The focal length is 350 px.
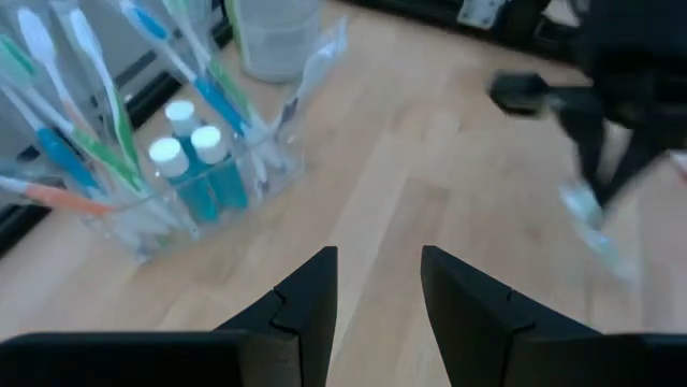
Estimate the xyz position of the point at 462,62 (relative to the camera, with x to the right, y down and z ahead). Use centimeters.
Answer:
(15.9, -18.5, 47.6)

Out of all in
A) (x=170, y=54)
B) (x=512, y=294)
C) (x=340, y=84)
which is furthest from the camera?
(x=340, y=84)

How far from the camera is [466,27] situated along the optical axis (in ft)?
1.646

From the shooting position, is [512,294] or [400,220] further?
[400,220]

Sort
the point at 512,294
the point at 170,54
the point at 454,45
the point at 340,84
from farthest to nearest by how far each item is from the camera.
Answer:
1. the point at 454,45
2. the point at 340,84
3. the point at 170,54
4. the point at 512,294

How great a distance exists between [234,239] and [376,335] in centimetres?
15.2

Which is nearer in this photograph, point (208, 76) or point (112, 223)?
point (112, 223)

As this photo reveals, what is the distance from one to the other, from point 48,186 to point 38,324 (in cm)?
13.5

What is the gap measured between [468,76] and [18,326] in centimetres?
52.9

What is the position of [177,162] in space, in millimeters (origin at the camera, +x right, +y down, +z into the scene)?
(-125, -25, 256)

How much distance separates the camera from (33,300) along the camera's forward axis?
11.14 inches

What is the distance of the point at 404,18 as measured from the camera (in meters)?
0.526

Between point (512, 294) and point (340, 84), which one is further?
point (340, 84)

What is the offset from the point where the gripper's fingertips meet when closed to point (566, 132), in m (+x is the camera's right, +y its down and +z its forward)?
(0.142, -0.064, 0.129)

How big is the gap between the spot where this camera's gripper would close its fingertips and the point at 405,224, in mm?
232

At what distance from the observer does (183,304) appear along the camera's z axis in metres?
0.286

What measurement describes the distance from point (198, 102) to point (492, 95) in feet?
1.070

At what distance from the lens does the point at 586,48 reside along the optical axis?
0.627ft

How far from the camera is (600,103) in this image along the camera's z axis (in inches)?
8.76

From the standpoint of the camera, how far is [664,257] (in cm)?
32.7

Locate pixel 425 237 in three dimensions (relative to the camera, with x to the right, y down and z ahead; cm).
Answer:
(7.5, 3.8, 33.0)

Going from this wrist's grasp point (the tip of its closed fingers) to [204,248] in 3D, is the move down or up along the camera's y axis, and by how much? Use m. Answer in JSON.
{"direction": "down", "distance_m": 0.028}

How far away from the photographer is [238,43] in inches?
16.01

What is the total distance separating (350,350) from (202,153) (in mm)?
190

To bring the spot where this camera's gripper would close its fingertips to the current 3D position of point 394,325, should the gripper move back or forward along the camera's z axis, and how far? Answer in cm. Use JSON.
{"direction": "forward", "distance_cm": 17.5}

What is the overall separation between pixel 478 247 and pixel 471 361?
10.70 inches

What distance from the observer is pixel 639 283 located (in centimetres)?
31.2
